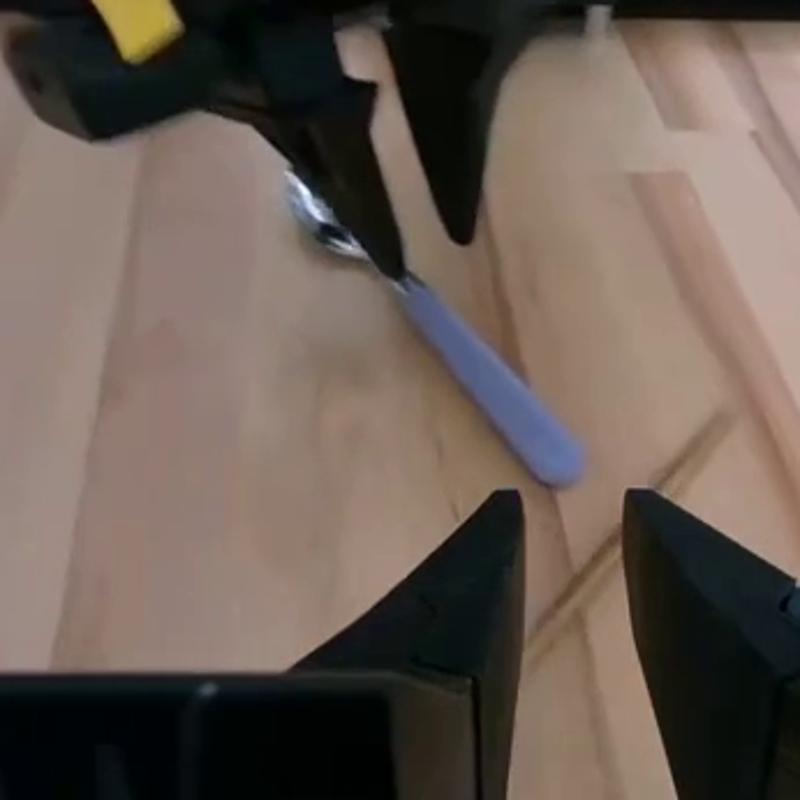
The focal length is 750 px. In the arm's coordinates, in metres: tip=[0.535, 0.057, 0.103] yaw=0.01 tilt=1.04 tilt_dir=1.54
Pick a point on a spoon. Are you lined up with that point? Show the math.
Spoon: at (535, 433)
Going straight down, the gripper lands at: (522, 718)
Offset right in the picture ~ 0.004 m
Offset up in the picture ~ 0.084 m
Picture right, in the arm's axes = (cos(yaw), sin(yaw)) = (cos(0.01), sin(0.01)) = (1.000, 0.010)
Picture up, in the arm's axes = (-sin(yaw), cos(yaw)) = (-0.010, 1.000)
Move = offset right * picture right + offset up * picture up = 0.004 * (1.000, 0.010) + 0.084 * (-0.010, 1.000) = (0.003, 0.084) m
Goal = tip + move = (0.535, 0.057) + (0.003, 0.084) = (0.538, 0.141) m
Length of the move = sqrt(0.003**2 + 0.084**2) = 0.084 m
Lined up (within 0.02 m)? 0.084 >= 0.02, so no
